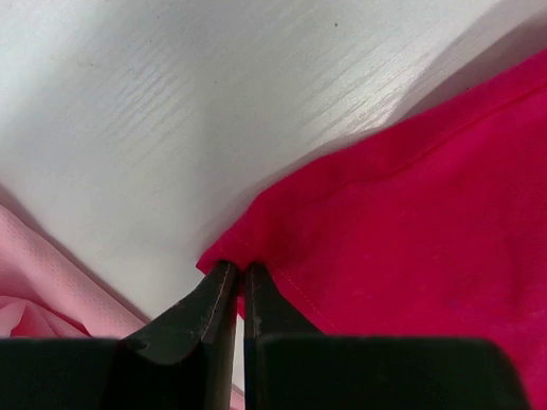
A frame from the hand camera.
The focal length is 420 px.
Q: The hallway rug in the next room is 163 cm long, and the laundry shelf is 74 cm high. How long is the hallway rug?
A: 163 cm
Q: Camera-to-point at column 299, row 71 range (centimetres)?
A: 11.6
Q: Camera distance of the crimson cloth at column 432, row 204 (centimetres)?
A: 13.2
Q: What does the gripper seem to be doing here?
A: Gripping or handling fabric
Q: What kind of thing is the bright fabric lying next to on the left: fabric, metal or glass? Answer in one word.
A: Fabric
Q: Depth reading at the point at column 415, row 61 (centimetres)?
A: 11.6
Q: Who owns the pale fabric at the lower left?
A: Can't tell from the photo
